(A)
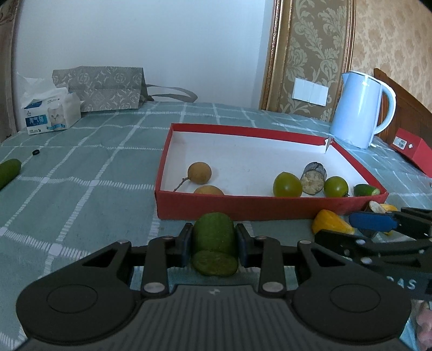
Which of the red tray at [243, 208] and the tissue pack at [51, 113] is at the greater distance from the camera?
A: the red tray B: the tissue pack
B
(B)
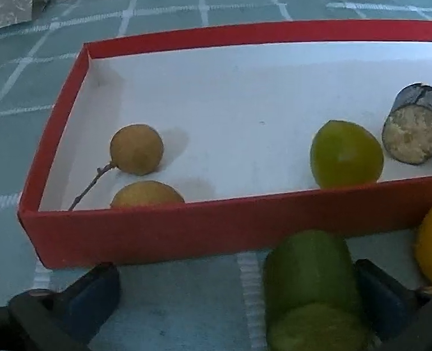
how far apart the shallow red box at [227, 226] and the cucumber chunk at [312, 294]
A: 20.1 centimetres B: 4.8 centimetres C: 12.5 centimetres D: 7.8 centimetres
B
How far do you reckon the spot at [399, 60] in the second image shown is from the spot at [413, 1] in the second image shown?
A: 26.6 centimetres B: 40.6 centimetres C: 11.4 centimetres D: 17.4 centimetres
A
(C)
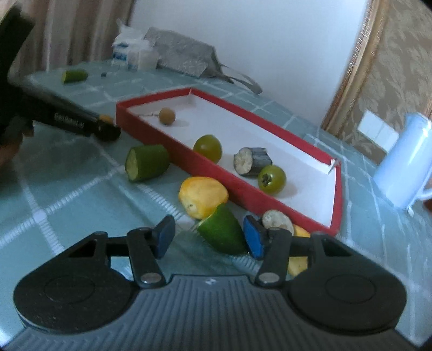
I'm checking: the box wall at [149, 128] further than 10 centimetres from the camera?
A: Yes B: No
A
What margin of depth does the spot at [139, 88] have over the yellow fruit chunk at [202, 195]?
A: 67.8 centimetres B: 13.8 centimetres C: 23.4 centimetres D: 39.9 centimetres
C
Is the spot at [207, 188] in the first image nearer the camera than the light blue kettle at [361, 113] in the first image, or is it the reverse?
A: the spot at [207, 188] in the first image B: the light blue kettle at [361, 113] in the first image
A
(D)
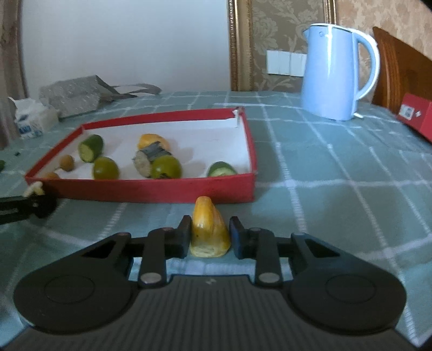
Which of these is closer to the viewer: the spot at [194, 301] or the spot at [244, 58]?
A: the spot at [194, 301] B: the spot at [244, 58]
A
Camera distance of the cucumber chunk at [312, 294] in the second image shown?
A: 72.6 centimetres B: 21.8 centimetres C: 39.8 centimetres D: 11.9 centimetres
D
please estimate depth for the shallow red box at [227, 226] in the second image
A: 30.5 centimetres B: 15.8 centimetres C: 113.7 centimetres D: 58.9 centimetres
B
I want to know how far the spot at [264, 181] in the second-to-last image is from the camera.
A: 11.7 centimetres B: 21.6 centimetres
B
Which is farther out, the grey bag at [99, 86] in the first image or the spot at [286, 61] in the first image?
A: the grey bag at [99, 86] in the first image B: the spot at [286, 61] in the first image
B
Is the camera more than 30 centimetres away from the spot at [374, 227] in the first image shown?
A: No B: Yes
A
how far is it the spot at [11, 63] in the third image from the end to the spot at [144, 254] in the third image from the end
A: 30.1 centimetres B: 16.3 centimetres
A
